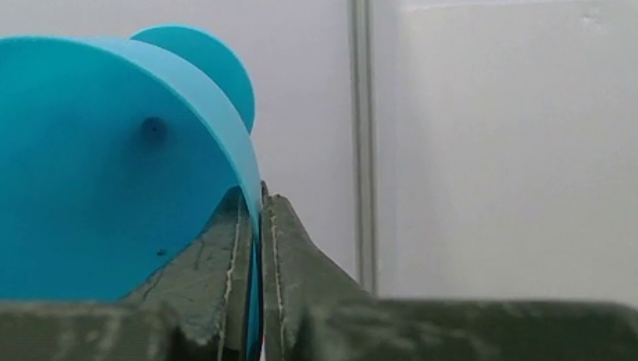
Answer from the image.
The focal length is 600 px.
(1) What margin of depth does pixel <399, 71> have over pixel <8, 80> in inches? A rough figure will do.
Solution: 33
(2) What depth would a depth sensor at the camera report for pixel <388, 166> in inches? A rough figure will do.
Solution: 40
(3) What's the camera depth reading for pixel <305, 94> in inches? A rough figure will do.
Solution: 37
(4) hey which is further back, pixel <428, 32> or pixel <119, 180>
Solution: pixel <428, 32>
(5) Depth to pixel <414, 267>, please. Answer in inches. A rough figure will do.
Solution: 40
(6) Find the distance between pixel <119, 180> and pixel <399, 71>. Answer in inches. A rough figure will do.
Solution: 33
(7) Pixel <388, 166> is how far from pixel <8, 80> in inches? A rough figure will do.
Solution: 36
